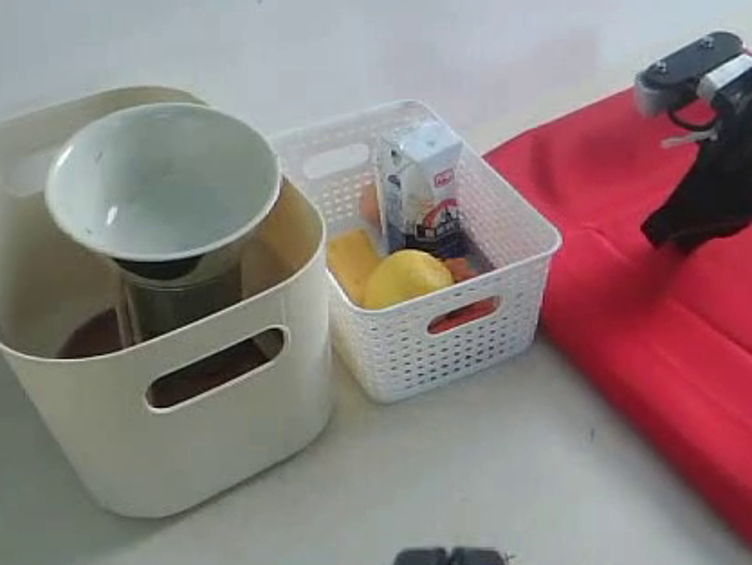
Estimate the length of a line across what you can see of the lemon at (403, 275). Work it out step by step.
Actual span ≈ 5.4 cm
Opposite edges: (365, 288), (442, 262)
Span in pixels = √((442 − 365)² + (288 − 262)²) = 81 px
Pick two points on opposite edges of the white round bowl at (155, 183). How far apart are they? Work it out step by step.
Actual span ≈ 12.8 cm
Opposite edges: (47, 182), (280, 182)
Span in pixels = 280 − 47 = 233 px
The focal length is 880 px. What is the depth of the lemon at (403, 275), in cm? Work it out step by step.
Depth = focal length × actual span / span in pixels = 880 × 5.4 / 81 = 58.7 cm
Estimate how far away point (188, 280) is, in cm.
49.7
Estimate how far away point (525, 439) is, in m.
0.557
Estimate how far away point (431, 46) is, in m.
0.749
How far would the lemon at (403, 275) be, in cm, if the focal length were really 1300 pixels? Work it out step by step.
Depth = focal length × actual span / span in pixels = 1300 × 5.4 / 81 = 86.7 cm
